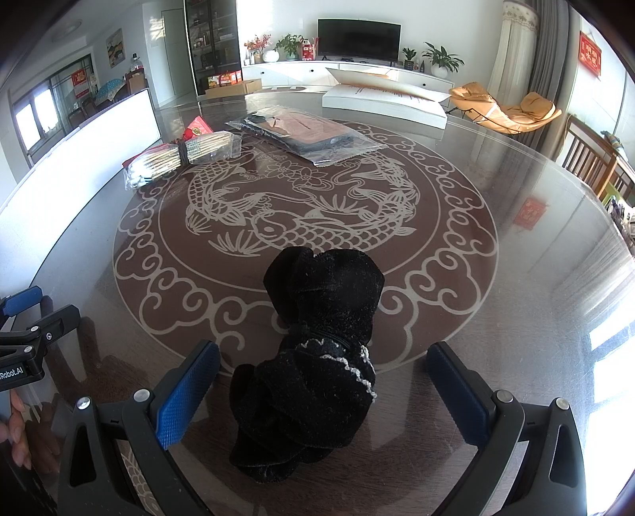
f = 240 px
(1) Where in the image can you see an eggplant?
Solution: No eggplant in view, so I can't say.
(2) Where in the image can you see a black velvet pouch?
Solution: x=318, y=357
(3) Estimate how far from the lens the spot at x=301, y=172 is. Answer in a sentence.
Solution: Along the camera's viewing axis, the spot at x=301, y=172 is 21 cm out.
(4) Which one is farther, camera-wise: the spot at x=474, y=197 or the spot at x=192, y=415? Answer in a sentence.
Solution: Between the spot at x=474, y=197 and the spot at x=192, y=415, the greater distance from the camera belongs to the spot at x=474, y=197.
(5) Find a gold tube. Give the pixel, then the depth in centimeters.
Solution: This image doesn't seem to have a gold tube in it.
